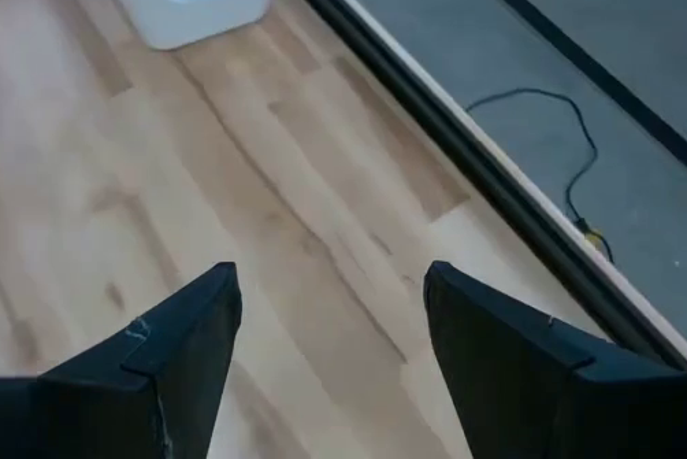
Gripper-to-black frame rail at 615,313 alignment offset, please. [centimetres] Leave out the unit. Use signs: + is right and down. (20.9, 11.8)
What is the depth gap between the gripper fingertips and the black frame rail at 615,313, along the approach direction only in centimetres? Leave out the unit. 16.5
